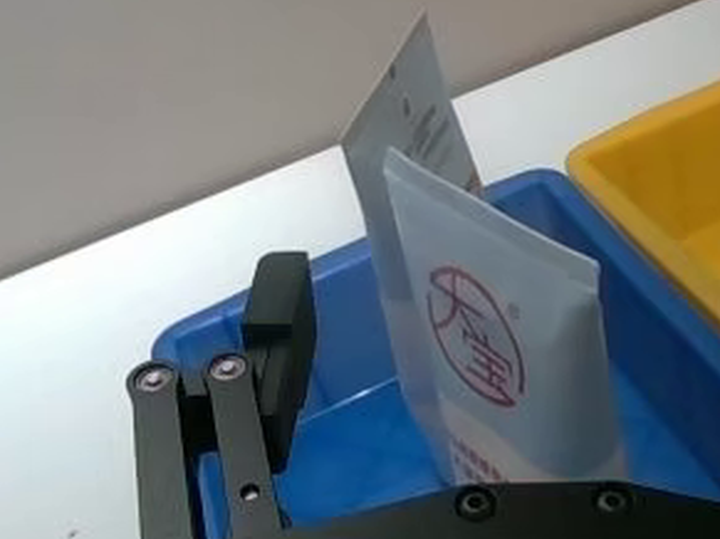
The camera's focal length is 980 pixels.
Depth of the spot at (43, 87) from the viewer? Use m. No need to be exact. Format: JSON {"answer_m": 0.54}
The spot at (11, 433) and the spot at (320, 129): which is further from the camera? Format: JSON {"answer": "spot at (320, 129)"}
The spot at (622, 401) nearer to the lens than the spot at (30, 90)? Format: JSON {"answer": true}
